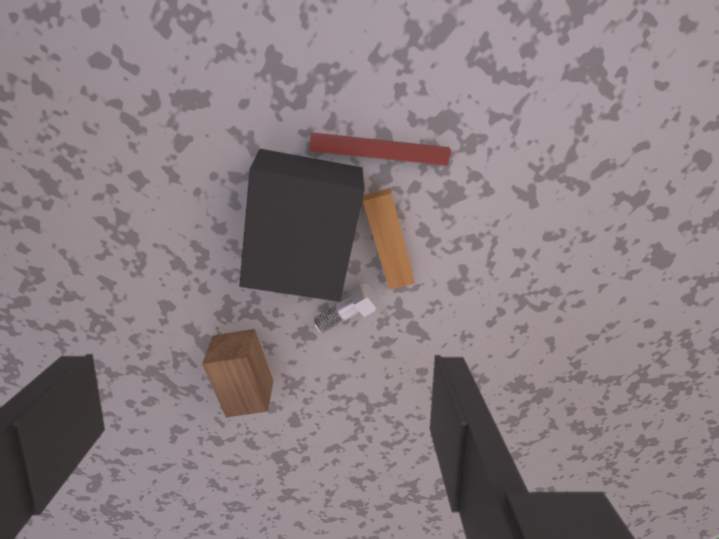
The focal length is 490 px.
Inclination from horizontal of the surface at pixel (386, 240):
0 degrees
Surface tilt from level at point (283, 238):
0 degrees
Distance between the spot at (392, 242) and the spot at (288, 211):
6.8 cm
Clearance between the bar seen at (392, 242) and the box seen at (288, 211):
0.3 cm
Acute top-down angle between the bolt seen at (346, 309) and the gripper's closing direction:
36 degrees
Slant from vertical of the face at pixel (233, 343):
0 degrees
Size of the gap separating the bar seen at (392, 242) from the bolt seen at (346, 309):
1.1 cm
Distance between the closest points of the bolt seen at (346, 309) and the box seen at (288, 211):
0.9 cm
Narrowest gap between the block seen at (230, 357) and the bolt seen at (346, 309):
4.1 cm
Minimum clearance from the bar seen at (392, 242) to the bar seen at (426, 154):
1.8 cm
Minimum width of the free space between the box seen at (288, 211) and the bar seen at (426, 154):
0.5 cm
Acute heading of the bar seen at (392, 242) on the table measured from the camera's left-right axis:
74 degrees
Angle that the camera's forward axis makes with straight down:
31 degrees
